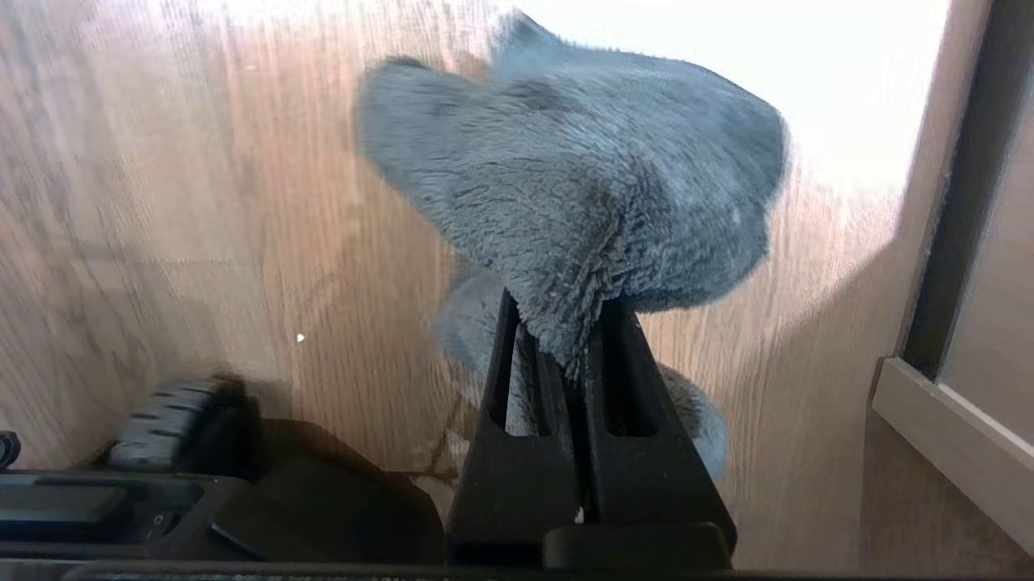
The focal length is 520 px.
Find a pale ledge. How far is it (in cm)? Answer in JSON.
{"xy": [945, 436], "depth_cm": 43.0}
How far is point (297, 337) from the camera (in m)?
0.52
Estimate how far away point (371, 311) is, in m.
0.51
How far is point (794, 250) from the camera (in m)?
0.48
